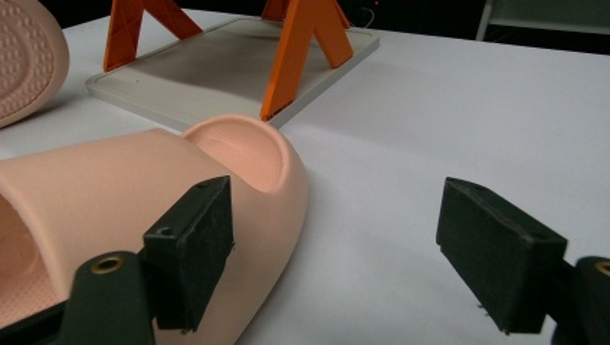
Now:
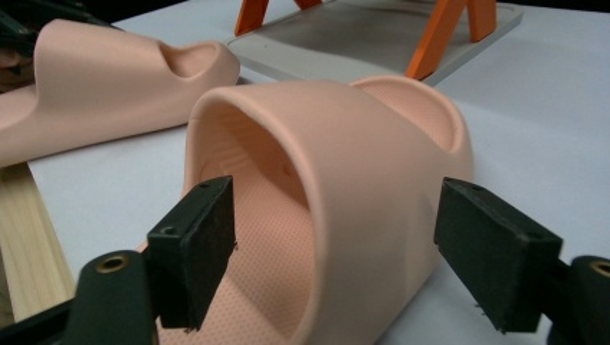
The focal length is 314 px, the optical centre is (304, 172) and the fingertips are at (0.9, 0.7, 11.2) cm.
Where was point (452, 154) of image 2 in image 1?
[274, 192]
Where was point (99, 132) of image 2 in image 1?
out of view
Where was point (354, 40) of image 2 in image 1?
[225, 71]
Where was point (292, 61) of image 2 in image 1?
[161, 96]
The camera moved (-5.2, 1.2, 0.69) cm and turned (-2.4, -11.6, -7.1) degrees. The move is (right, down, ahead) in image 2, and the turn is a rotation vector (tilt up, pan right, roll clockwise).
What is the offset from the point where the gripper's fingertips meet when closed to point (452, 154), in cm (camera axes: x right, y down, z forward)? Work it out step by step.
In image 1: (274, 192)
Lens distortion: small
Corrected for the turn = (274, 192) rotated by (2.4, 11.6, 7.1) degrees = (336, 179)
Parallax in x = 336 - 452 = -116 px
Pixels from centre = 336 - 304 = 32 px
Depth = (focal length * move right - pixels from centre * move ahead) / parallax = (314 * (-5.2) - 32 * 0.69) / (-116) = (-1632.8 - 22.08) / (-116) = -1654.88 / (-116) = 14.3 cm
Right of the camera = (x - centre x) * depth / focal length = (452 - 304) * 14.3 / 314 = 6.7 cm
Down from the camera = (y - centre y) * depth / focal length = (154 - 172) * 14.3 / 314 = -0.8 cm
From the fingertips = (right, down, depth) - fingertips = (6.7, -0.8, 14.3) - (0.9, 0.7, 11.2) = (5.8, -1.5, 3.1) cm
Would the fingertips close on that exact spot? no
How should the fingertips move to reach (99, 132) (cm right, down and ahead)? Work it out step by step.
In image 1: out of view, so can't triangulate
Estimated depth ≈ 24.6 cm
Right of the camera = (x - centre x) * depth / focal length = (99 - 304) * 24.6 / 314 = -16.1 cm
Down from the camera = (y - centre y) * depth / focal length = (132 - 172) * 24.6 / 314 = -3.1 cm
From the fingertips = (right, down, depth) - fingertips = (-16.1, -3.1, 24.6) - (0.9, 0.7, 11.2) = (-17.0, -3.8, 13.4) cm
Would the fingertips close on that exact spot? no
